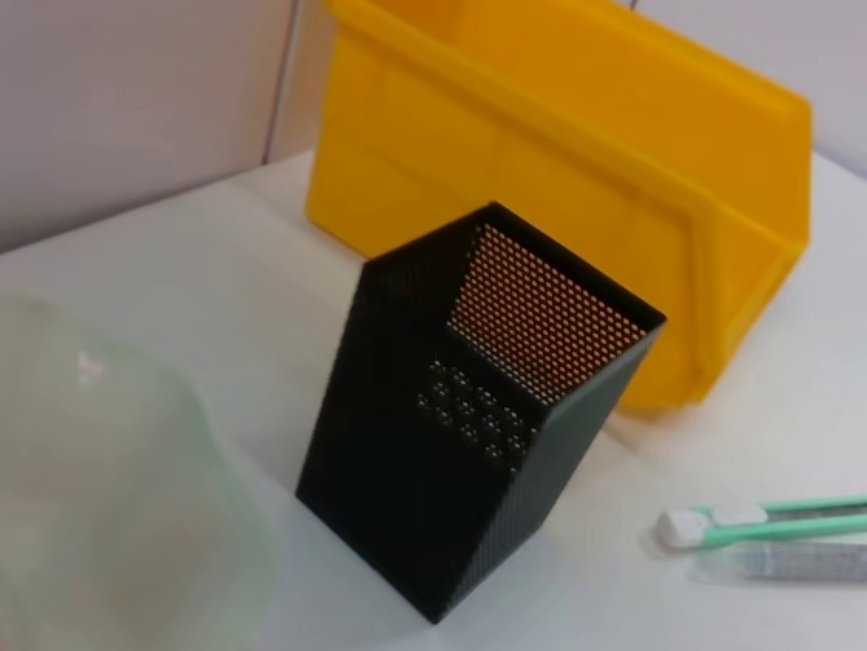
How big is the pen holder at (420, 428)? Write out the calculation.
True size ≈ 12.8 cm
Edge pixels: (353, 548), (552, 241)
Size in the image = √((552 − 353)² + (548 − 241)²) = 366 px
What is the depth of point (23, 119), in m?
0.377
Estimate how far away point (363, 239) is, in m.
0.461
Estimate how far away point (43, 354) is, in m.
0.310
